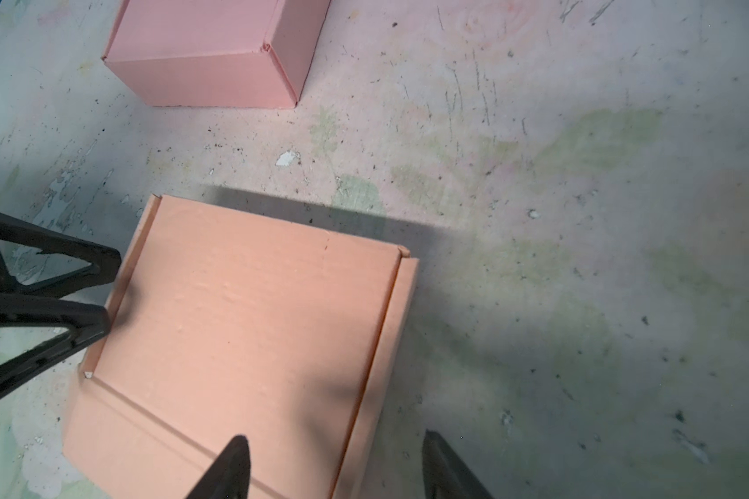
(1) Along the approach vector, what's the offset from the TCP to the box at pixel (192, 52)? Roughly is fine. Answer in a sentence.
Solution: Along the tool axis, the box at pixel (192, 52) sits beyond the tool tip by 17 centimeters.
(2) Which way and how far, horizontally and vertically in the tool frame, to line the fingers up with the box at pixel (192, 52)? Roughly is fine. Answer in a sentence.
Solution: To line the gripper up with the box at pixel (192, 52) in its own frame, it should move 9 centimeters left and 12 centimeters up.
